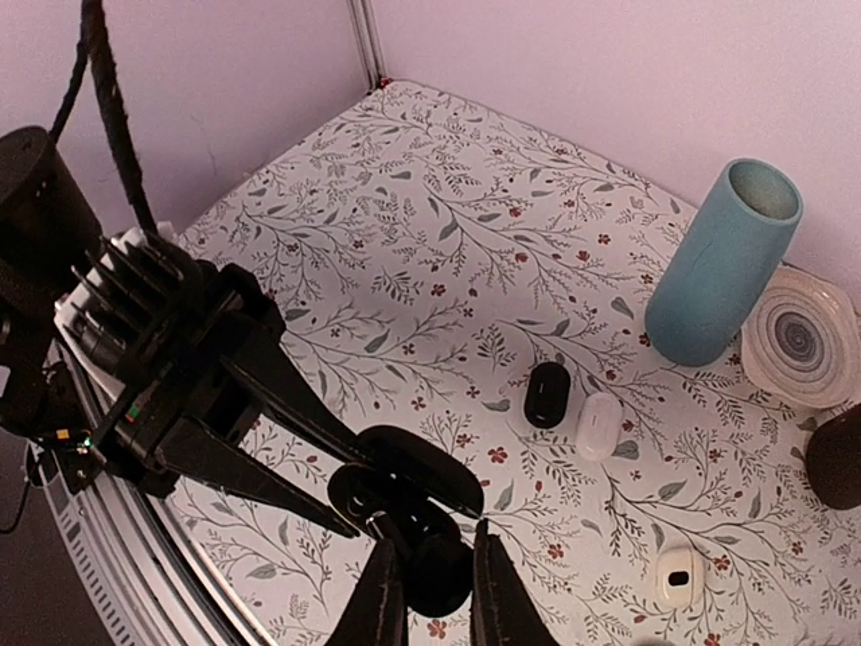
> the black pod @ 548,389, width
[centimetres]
Maybe 3.7 centimetres.
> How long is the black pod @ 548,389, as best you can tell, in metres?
It measures roughly 0.064 metres.
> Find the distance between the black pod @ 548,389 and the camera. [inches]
About 16.3 inches.
